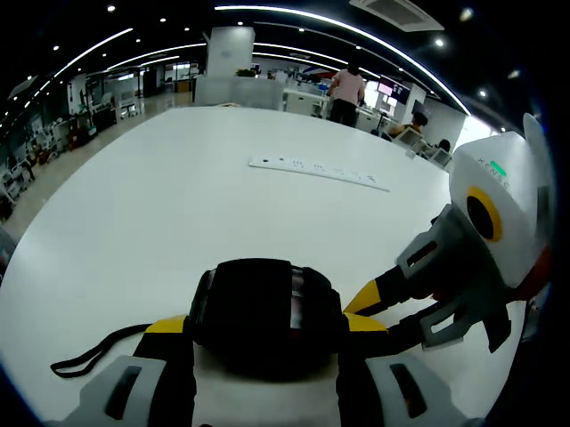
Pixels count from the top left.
So how far away from us is point (248, 90) in this picture in cm?
77.4
Looking at this photo, would you say point (377, 200) is nearer to the camera than point (176, 285)?
No
Guess how far point (377, 284) is from the lens. Measure in cm.
12.7
How far does point (280, 235) lie from the point of view of this shot in cm?
21.4
Camera distance of point (180, 76) in cm?
398.4
